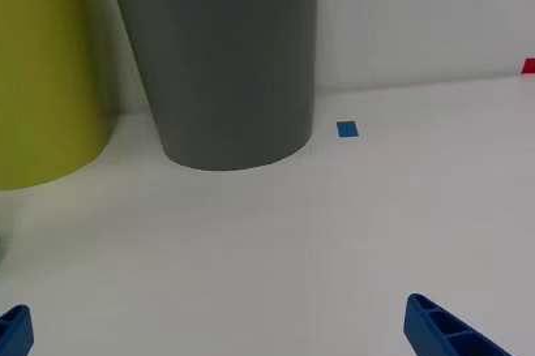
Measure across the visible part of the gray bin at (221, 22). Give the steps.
Actual size: about 16.3 cm
Opposite edges: (131, 46), (315, 20)
Size in pixels = sqrt((315 - 131)^2 + (46 - 20)^2) = 186 px
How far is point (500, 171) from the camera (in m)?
0.417
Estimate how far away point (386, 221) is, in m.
0.378
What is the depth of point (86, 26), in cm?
50.0
